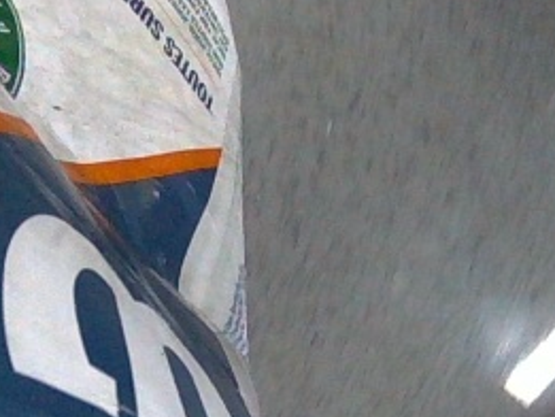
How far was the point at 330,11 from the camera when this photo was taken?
1.245ft

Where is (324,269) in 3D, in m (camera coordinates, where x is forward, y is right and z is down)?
(0.384, 0.020, 0.027)

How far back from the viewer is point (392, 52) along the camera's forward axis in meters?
0.384

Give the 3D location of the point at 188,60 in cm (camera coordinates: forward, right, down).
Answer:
(16.2, -1.7, -2.7)

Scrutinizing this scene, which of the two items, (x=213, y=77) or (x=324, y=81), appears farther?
(x=324, y=81)

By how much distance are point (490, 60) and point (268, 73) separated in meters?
0.097

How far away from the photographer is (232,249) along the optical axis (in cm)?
14.8

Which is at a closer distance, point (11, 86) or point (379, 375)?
point (11, 86)

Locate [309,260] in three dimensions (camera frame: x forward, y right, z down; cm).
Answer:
(38.2, 1.4, 2.4)

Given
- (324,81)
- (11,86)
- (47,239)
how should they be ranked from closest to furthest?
1. (47,239)
2. (11,86)
3. (324,81)

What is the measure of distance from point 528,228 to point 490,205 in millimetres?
21

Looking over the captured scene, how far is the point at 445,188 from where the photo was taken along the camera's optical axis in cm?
39.1

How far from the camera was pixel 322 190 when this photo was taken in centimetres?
38.2

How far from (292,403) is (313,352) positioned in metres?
0.025

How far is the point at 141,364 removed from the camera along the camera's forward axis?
7.6 cm

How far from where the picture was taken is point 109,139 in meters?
0.129

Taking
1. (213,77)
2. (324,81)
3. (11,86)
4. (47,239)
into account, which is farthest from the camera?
(324,81)

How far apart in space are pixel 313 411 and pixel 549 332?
0.375 ft

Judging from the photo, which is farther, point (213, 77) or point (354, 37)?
point (354, 37)

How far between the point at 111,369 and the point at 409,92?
32.9 cm

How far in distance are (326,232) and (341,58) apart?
75 millimetres

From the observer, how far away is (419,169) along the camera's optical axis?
0.389 m

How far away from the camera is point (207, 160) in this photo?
0.147 metres
